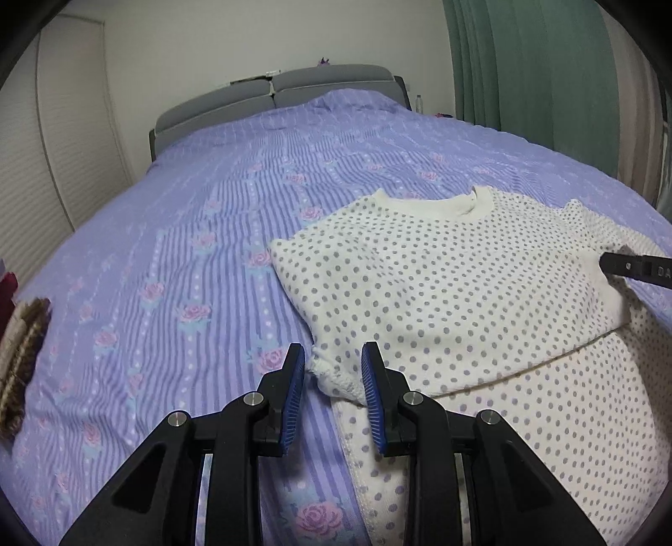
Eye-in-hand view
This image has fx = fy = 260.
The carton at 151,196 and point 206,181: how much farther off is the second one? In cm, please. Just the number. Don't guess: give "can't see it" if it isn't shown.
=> can't see it
Can you see whether point 506,362 or the shirt at 441,286 is farther from the camera? Don't guess: give "can't see it" if it isn't shown.
=> shirt at 441,286
Order point 168,316 and point 461,322 by distance to the camera: which is closest?
=> point 461,322
i need the depth for point 374,253
In cm, please. Just the number.
=> 16.7
